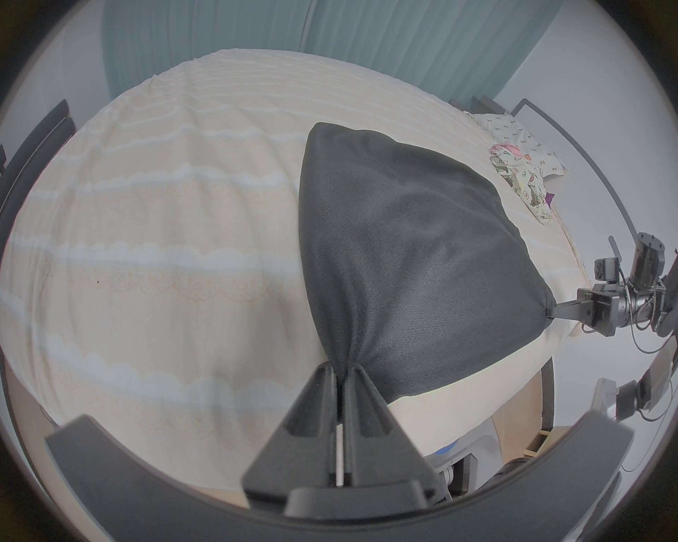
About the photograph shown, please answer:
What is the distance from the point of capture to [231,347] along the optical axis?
8.4 centimetres

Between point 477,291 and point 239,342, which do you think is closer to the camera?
point 239,342

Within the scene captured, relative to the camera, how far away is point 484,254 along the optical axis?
155mm

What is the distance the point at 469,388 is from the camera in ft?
0.361

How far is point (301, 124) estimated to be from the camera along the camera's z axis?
0.189m

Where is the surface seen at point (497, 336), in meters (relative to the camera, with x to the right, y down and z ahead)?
(0.145, 0.060, 0.128)

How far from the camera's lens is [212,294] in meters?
0.091

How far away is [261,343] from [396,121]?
0.411m

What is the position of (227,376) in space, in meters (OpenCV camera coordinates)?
(-0.057, 0.054, 0.077)

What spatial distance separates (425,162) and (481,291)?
150 millimetres

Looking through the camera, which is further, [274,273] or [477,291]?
[477,291]

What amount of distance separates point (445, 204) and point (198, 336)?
0.222 meters

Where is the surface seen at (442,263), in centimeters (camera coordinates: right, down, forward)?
(8.3, -0.6, 13.3)

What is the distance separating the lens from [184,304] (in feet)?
0.274

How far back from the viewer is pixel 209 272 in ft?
0.312

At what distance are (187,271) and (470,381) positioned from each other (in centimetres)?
21.4

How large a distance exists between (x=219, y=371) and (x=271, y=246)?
8.0cm

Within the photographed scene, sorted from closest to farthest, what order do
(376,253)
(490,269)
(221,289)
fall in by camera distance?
(221,289) < (376,253) < (490,269)

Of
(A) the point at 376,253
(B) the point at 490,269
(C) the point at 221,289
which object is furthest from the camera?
(B) the point at 490,269

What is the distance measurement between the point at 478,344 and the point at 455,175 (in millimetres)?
201

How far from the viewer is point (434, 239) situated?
13.9 cm

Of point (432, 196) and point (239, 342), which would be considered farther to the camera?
point (432, 196)

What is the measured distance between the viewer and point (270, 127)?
0.170 m
